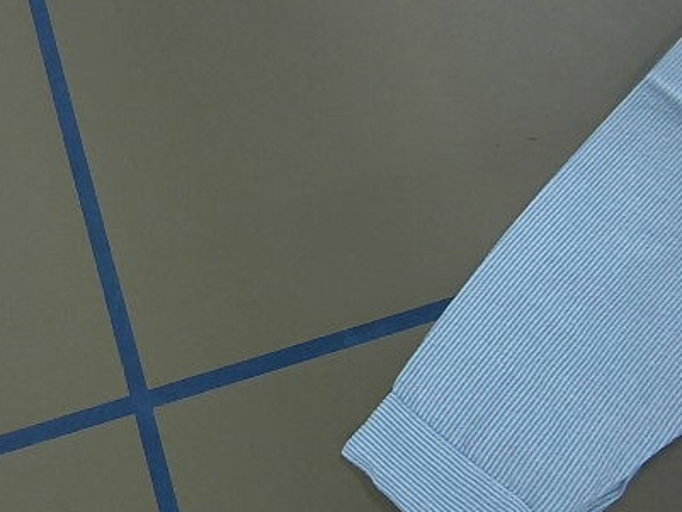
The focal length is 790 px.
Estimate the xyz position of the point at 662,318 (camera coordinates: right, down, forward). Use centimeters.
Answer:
(17.7, 3.5, 45.5)

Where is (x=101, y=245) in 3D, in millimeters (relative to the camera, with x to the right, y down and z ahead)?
(-136, -6, 441)

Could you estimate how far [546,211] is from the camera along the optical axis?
0.465m

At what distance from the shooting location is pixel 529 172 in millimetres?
471

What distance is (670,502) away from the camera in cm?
43.1

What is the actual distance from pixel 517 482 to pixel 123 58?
0.330 metres

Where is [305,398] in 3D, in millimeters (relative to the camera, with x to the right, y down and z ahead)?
(-20, 78, 429)

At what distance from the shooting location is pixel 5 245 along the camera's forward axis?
43.6cm

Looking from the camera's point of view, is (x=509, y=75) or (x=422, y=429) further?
(x=509, y=75)

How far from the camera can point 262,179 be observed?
457 mm

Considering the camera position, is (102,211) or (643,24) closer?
(102,211)

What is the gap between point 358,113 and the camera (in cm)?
47.2

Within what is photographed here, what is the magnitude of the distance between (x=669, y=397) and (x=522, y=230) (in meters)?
0.118

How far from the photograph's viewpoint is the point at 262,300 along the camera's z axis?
44.0 centimetres

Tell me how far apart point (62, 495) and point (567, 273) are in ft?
0.987

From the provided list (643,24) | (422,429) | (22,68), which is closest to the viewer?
(422,429)

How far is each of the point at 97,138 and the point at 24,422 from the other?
6.57 inches

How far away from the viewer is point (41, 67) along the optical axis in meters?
0.464

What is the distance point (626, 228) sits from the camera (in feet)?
1.529

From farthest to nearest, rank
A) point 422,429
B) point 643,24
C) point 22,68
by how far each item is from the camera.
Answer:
point 643,24
point 22,68
point 422,429

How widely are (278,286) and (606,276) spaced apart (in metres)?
0.184

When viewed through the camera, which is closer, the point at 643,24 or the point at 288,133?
the point at 288,133

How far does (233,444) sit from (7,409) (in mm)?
124
